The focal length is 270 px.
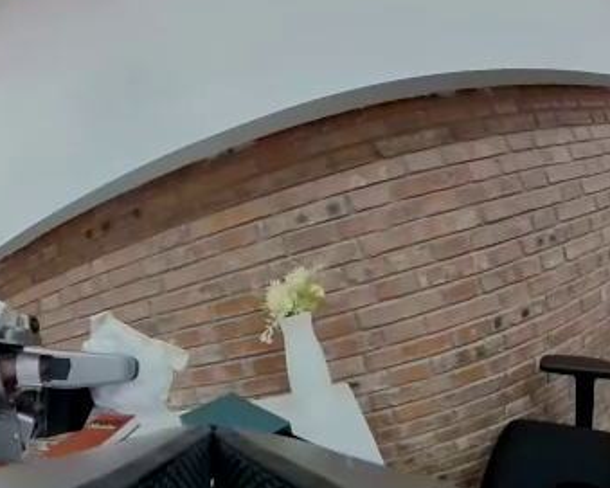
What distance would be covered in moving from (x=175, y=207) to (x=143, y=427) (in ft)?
2.132

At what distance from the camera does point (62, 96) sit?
1.920 feet

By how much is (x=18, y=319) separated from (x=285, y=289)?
0.462 meters

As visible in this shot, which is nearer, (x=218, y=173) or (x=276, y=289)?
(x=276, y=289)

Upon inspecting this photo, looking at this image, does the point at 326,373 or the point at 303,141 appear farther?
the point at 303,141

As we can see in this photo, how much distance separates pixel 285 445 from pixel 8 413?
237 millimetres

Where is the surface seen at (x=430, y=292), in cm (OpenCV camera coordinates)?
(34.1, 11.9, 73.7)

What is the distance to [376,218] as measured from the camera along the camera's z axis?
0.745 meters

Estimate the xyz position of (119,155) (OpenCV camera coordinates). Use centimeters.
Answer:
(-44.9, -24.7, 58.0)

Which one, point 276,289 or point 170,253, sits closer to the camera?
point 276,289

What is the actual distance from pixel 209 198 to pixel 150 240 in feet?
0.709

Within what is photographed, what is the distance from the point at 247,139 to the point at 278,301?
1.383ft

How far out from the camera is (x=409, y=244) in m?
0.745

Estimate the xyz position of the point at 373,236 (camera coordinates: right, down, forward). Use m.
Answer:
(0.178, -0.020, 0.741)

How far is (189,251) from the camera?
0.708 meters

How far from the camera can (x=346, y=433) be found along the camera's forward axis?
470mm

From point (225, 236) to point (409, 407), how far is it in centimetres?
70.7

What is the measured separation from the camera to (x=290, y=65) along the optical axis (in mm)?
624

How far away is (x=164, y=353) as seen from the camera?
0.218 metres

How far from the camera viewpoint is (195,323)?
0.690 metres

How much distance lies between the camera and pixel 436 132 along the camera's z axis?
2.554ft
